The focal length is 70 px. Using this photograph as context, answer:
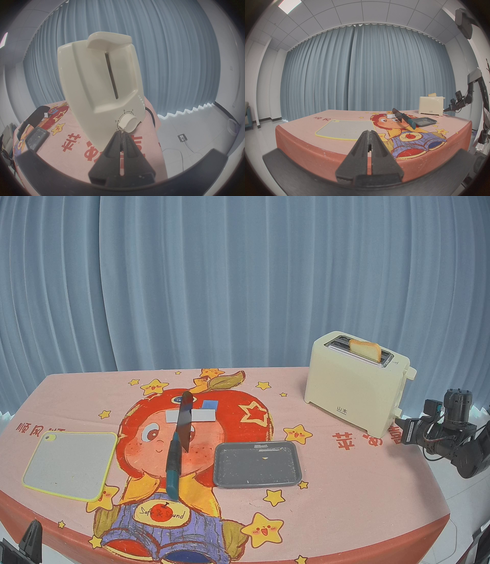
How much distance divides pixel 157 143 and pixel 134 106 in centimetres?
7.8

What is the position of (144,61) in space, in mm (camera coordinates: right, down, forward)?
(267, -443, 722)

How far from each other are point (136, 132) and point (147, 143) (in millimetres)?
32

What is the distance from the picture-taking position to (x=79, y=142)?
4.58 inches

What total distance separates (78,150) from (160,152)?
154mm

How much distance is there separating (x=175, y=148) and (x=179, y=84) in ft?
2.841

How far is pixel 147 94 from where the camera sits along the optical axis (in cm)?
92.7

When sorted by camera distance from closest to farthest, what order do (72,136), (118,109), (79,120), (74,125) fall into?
(79,120)
(118,109)
(72,136)
(74,125)

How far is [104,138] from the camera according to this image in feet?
0.275

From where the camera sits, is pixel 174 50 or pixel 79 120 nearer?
pixel 79 120

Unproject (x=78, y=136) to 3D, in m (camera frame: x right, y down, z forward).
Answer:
(-0.107, 0.094, 0.131)

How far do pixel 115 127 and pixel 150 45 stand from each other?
0.921 metres

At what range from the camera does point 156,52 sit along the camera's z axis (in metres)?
0.642

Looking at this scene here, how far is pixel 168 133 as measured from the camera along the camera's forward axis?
2.536 ft

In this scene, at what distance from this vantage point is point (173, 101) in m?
0.929

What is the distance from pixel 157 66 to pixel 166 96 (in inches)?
18.90

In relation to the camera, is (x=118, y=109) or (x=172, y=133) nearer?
(x=118, y=109)

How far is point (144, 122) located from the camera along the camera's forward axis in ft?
0.467

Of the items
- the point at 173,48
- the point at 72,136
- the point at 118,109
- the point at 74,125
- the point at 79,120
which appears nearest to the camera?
the point at 79,120

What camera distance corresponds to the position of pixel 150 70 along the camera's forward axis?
0.768m

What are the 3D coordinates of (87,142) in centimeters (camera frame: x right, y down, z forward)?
(-7.5, 9.5, 11.4)

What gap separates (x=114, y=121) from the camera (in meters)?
0.088

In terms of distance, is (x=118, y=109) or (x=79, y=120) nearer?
(x=79, y=120)
